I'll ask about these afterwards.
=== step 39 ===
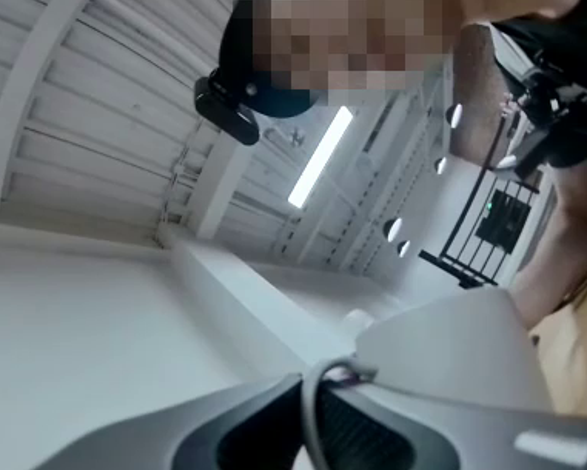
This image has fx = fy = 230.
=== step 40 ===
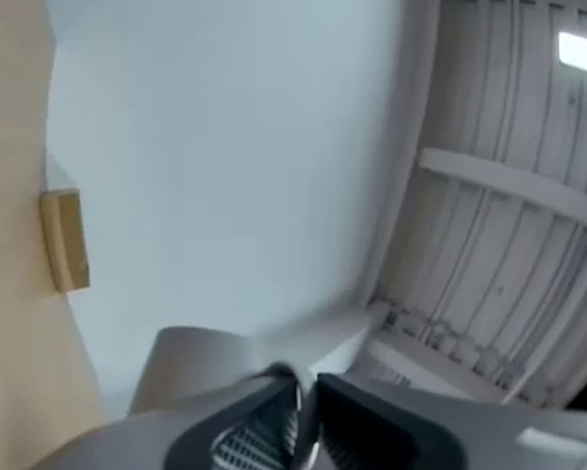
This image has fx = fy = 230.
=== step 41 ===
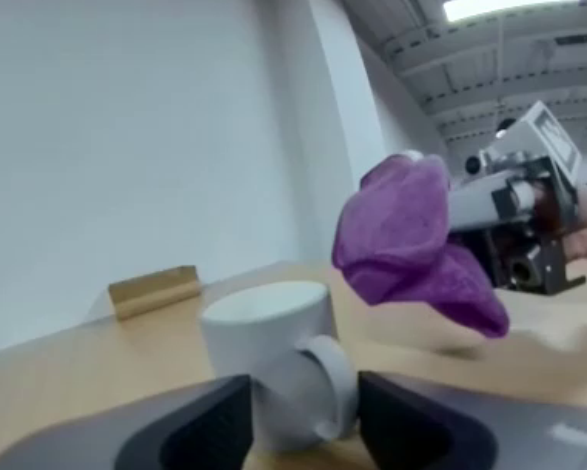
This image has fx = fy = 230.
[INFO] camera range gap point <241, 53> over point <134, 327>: 0.54 meters
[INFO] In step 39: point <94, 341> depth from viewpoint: 0.76 meters
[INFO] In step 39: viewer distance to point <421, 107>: 4.01 meters
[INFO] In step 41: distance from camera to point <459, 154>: 3.99 meters
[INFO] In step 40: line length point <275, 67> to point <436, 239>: 1.68 meters
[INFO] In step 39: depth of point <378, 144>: 3.85 meters
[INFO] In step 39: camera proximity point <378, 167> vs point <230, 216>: point <230, 216>
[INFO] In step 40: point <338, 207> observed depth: 1.30 meters
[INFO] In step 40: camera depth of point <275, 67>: 0.78 meters
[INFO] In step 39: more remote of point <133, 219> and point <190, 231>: point <190, 231>
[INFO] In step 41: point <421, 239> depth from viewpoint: 0.13 meters
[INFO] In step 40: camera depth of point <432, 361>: 1.59 meters
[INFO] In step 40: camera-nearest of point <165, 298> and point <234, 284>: point <165, 298>
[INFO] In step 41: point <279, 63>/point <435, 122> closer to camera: point <279, 63>
